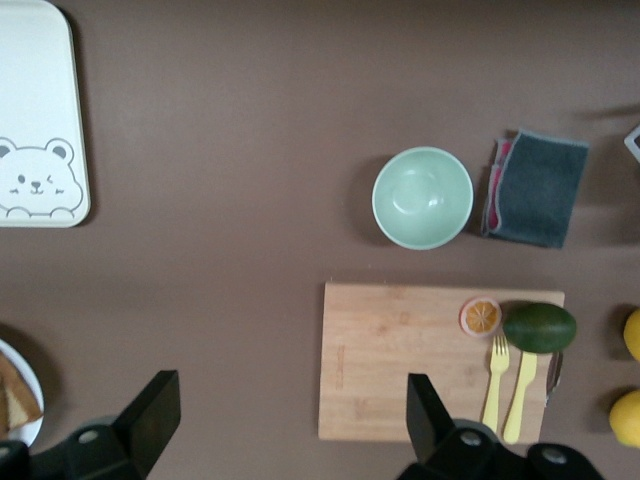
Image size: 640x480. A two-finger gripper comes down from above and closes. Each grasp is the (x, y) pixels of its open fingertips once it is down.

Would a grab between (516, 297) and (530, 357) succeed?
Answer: Yes

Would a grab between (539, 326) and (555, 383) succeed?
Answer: No

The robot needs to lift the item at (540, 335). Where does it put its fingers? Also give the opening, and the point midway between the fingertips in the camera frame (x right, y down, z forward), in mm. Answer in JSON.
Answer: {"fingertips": [[526, 355], [549, 295]], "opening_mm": 86, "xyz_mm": [279, 110, 498]}

